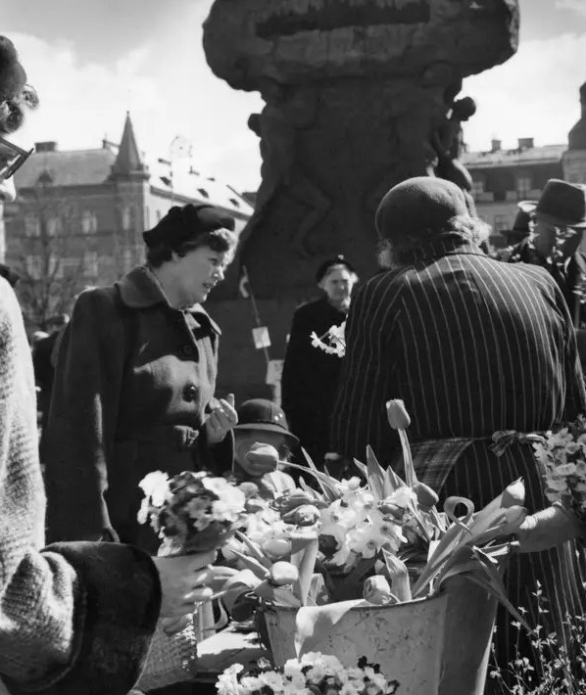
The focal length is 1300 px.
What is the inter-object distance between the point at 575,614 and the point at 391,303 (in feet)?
3.02

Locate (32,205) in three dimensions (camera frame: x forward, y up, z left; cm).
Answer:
(5023, 550, 1002)

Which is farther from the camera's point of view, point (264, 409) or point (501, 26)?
point (501, 26)

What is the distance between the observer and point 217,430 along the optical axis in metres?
4.56

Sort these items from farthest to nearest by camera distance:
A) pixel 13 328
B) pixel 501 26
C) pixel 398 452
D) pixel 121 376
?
1. pixel 501 26
2. pixel 121 376
3. pixel 398 452
4. pixel 13 328

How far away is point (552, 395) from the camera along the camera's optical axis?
3276 millimetres

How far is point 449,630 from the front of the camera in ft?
8.27

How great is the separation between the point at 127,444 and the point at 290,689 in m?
2.56

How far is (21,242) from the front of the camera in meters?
52.9

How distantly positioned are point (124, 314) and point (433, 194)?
4.65ft

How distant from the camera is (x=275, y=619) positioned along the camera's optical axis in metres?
2.24

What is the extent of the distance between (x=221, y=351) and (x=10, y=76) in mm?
7771

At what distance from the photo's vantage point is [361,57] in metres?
9.45

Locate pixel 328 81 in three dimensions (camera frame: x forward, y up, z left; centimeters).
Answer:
(962, 198, -27)

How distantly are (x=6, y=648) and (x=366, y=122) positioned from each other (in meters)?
8.33

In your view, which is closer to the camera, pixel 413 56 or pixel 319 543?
pixel 319 543

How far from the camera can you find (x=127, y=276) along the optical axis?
14.3 ft

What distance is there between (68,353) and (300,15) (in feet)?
20.0

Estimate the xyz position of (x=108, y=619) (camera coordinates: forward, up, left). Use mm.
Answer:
(1749, -364, 247)

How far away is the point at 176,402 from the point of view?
440 centimetres

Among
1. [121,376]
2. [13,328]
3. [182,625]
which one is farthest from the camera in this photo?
[121,376]

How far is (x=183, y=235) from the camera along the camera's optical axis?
4.41 meters

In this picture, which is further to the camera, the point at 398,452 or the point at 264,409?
the point at 264,409
